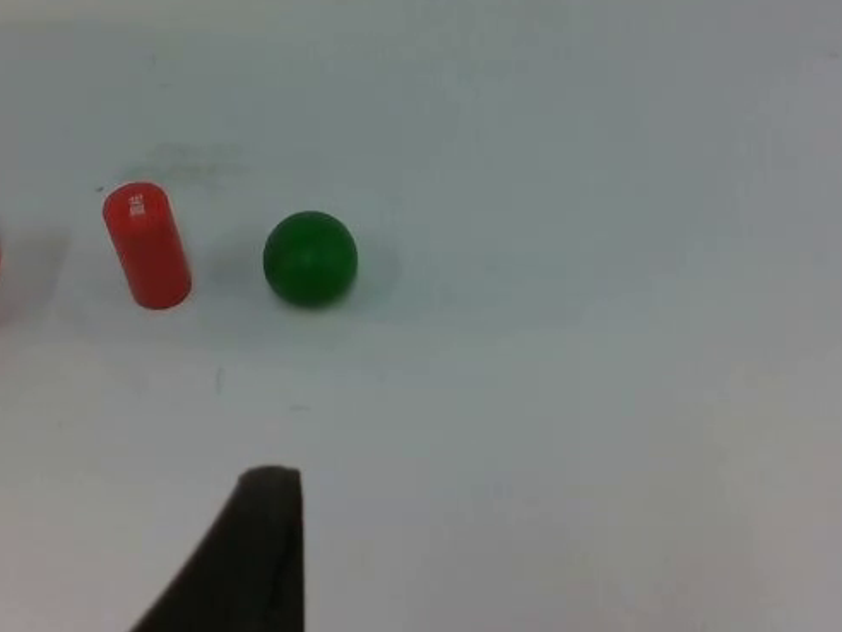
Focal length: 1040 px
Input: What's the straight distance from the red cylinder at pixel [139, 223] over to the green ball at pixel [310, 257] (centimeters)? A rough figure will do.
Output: approx. 8 cm
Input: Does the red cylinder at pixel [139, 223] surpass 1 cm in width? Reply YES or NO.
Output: YES
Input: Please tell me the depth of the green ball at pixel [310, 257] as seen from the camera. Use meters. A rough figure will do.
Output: approx. 0.46 m
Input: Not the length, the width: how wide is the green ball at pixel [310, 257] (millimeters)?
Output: approx. 42 mm
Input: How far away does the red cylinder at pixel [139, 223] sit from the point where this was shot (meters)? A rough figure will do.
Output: approx. 0.45 m
